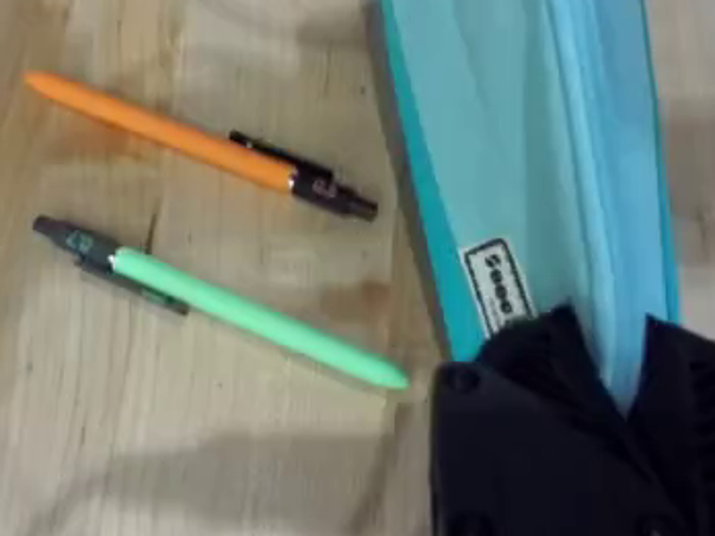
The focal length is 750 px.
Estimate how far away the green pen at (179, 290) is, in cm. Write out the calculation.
Actual span ≈ 14.4 cm
Opposite edges: (34, 227), (399, 387)
Span in the image = √((399 − 34)² + (387 − 227)²) = 399 px
Depth = focal length × actual span ÷ span in the image = 750 × 14.4 ÷ 399 = 27.1 cm
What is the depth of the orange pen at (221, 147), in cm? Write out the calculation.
Actual span ≈ 14.5 cm
Opposite edges: (31, 72), (377, 208)
Span in the image = √((377 − 31)² + (208 − 72)²) = 372 px
Depth = focal length × actual span ÷ span in the image = 750 × 14.5 ÷ 372 = 29.2 cm
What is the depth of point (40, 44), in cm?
30.2
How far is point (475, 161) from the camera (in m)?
0.20
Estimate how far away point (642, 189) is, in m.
0.18
